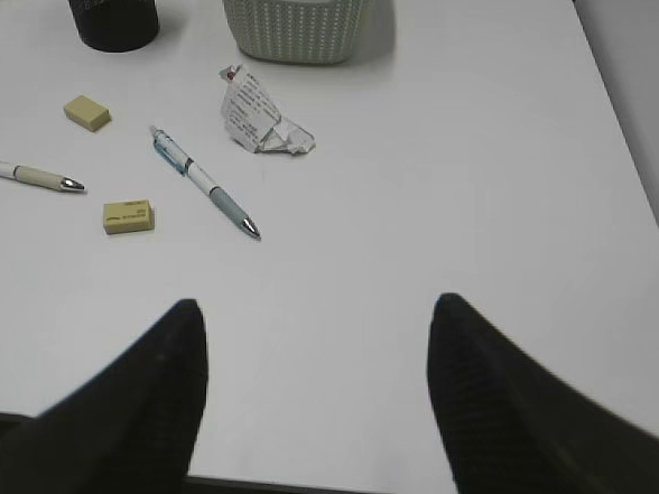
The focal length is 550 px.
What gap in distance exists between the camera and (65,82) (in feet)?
1.610

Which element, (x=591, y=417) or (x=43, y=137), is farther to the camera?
(x=43, y=137)

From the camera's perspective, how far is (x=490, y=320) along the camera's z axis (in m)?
0.382

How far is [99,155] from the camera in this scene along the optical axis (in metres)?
0.444

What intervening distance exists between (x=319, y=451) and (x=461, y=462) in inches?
9.31

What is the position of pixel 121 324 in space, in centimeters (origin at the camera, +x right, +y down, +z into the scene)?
(-13.5, 5.0, 36.2)

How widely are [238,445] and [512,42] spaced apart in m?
0.479

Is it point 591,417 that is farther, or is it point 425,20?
point 425,20

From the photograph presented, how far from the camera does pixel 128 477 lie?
0.249 ft

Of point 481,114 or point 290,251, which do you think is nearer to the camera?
point 290,251

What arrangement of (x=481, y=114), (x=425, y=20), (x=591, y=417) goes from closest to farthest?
(x=591, y=417) → (x=481, y=114) → (x=425, y=20)

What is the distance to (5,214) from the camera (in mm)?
405

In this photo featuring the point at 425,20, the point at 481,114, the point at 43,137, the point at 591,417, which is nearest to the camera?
the point at 591,417

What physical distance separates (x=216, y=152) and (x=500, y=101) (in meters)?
0.269

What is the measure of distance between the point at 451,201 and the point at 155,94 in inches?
10.91

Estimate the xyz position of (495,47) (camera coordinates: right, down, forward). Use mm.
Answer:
(172, -207, 565)

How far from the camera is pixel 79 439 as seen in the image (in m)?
0.071

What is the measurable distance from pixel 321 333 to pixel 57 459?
30.4 centimetres

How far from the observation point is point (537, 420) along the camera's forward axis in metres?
0.075

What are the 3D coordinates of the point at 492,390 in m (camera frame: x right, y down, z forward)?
(0.025, 0.022, 0.086)

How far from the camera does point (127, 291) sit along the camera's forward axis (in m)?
0.376

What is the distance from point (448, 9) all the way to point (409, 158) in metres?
0.236

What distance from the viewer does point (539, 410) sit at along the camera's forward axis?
7.7 centimetres
